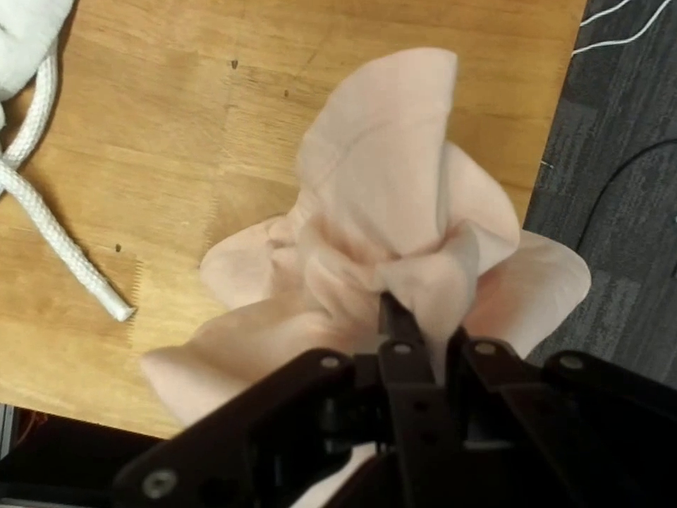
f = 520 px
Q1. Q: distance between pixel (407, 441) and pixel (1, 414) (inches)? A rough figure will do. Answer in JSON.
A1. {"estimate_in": 62}

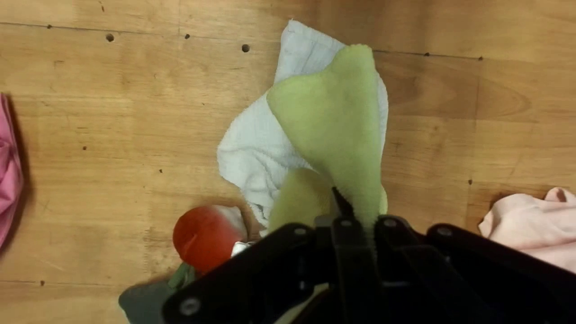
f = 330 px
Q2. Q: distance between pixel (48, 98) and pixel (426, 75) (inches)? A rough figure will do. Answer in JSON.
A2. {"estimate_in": 18}

